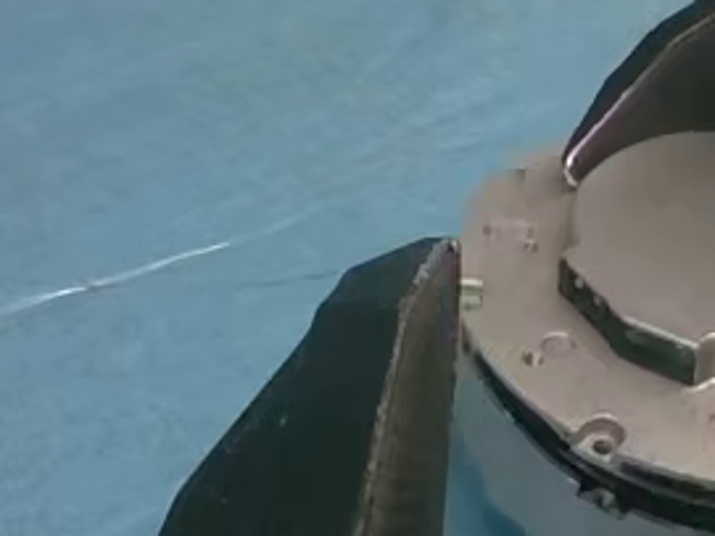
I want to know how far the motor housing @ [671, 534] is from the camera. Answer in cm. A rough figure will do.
15
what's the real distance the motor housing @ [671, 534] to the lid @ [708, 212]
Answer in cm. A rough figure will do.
5
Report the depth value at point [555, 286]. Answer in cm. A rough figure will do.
17
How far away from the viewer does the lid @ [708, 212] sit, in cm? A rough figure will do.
16
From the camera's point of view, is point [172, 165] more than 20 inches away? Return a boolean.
False
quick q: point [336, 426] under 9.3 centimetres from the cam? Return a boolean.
True
